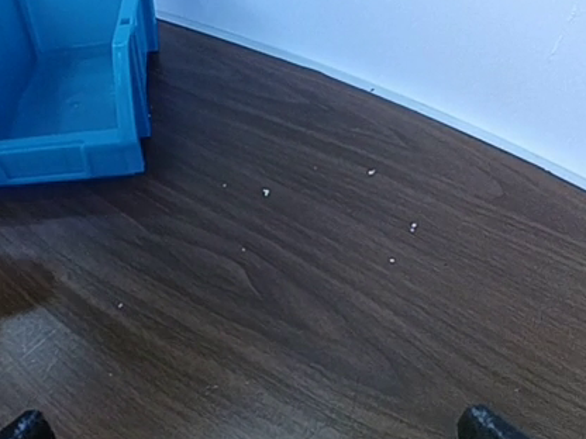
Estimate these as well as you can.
The point at (300, 47): more than 22 centimeters from the lens or not? Answer yes or no.
Answer: yes
For this image, is the point at (503, 78) less than 56 centimeters away from the camera? Answer yes or no.
Answer: yes
What's the z-distance of the point at (183, 192) from the camera? Use cm. Leave out the unit.
Answer: 35.4
Which is further into the scene, the point at (117, 200) or the point at (362, 348)?
Answer: point at (117, 200)
For this image, determine the depth of the point at (493, 114). Use cm. Leave out the unit.
Answer: 42.7
Tell me the distance from the viewpoint to the point at (45, 353). Use cm. Leave out the unit.
Answer: 26.6
Can you measure the point at (183, 192) to the point at (362, 348)? Use cm. Leave out the unit.
Answer: 17.4
